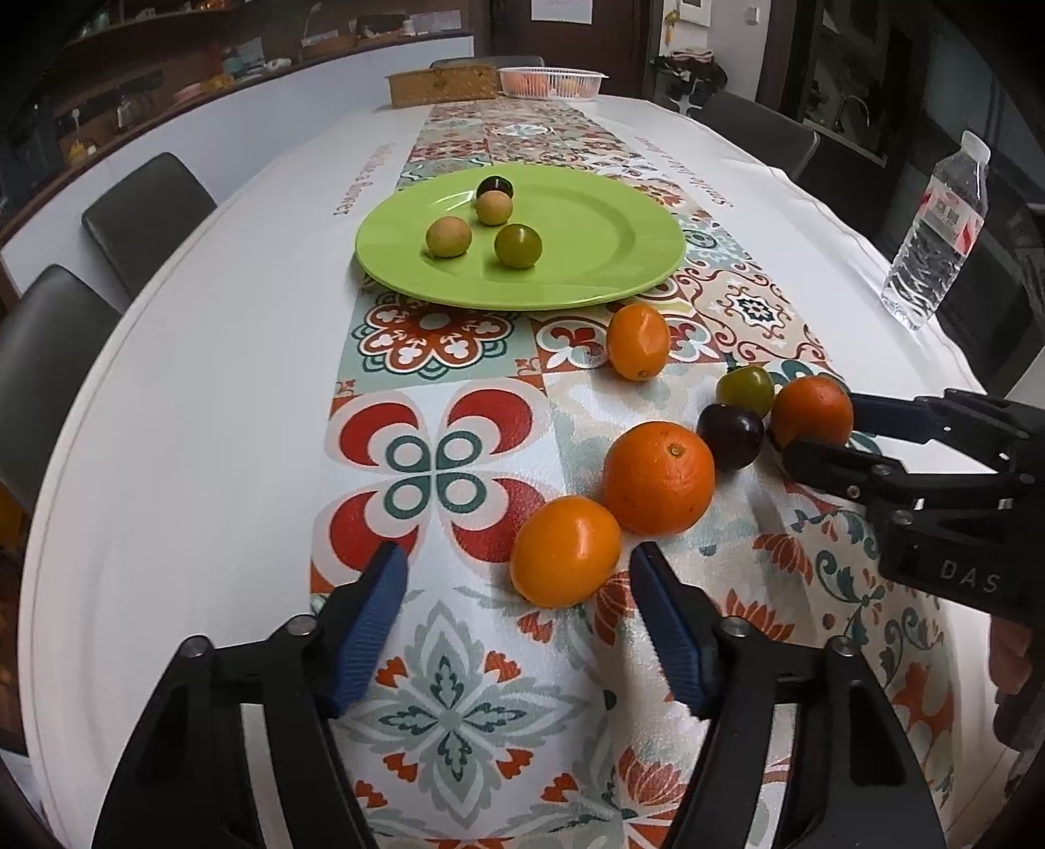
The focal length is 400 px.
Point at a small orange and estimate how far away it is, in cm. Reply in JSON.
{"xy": [565, 552], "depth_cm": 11.2}
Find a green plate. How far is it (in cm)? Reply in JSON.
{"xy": [588, 262], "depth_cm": 22.8}
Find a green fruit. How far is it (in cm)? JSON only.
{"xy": [745, 390], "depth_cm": 15.1}
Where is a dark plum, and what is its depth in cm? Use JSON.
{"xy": [730, 436], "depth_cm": 14.1}
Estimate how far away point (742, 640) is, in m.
0.066
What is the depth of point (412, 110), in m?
0.638
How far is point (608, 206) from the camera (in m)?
0.266
